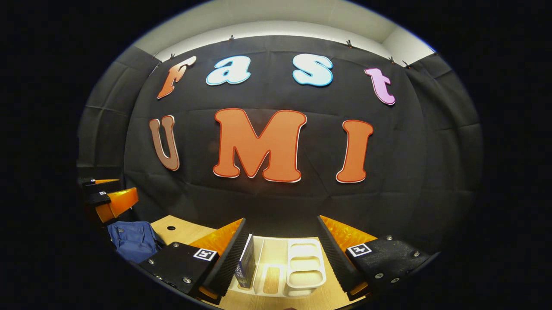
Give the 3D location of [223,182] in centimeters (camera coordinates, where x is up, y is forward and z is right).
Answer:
(-12.0, 56.8, -23.2)

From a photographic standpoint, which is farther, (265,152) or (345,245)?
(265,152)

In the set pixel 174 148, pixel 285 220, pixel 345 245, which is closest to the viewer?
pixel 345 245

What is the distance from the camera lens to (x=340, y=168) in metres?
0.53

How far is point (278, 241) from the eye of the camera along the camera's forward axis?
1.282 ft

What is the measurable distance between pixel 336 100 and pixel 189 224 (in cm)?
107.9

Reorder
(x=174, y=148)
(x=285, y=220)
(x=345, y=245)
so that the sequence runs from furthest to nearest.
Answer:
1. (x=285, y=220)
2. (x=174, y=148)
3. (x=345, y=245)

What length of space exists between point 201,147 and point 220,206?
1.103 feet

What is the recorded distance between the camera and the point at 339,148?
51.8cm

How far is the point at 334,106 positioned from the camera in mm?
509

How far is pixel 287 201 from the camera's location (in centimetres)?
57.2

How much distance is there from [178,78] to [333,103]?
0.87 metres

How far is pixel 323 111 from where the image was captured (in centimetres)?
50.9

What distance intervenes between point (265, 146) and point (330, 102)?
0.34m

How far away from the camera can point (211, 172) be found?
0.56 metres

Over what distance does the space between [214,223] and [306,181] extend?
57.2cm

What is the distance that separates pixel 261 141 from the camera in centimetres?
52.2

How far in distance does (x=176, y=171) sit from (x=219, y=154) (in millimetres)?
300

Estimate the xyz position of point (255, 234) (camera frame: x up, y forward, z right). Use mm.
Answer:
(-467, 637, -110)

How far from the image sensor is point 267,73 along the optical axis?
52.3 centimetres

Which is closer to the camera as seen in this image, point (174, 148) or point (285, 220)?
point (174, 148)

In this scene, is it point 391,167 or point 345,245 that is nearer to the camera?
point 345,245

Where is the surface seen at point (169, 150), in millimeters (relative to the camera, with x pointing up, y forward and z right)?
(44, 524, -513)
